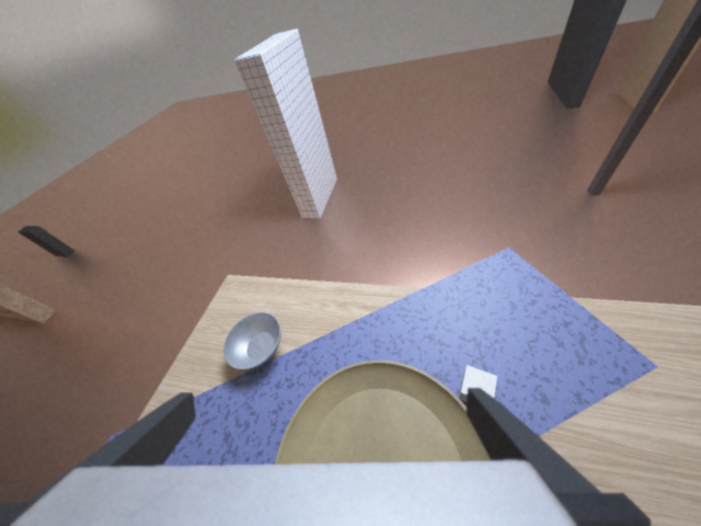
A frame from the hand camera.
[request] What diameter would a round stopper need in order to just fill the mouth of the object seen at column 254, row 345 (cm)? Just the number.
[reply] 8.8
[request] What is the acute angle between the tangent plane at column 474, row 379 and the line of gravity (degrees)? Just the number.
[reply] 90
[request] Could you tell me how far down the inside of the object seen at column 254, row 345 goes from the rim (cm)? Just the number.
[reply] 2.7
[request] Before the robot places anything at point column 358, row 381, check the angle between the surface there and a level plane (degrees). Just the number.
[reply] 31
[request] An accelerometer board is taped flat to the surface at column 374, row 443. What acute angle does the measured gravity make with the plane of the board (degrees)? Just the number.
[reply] 90
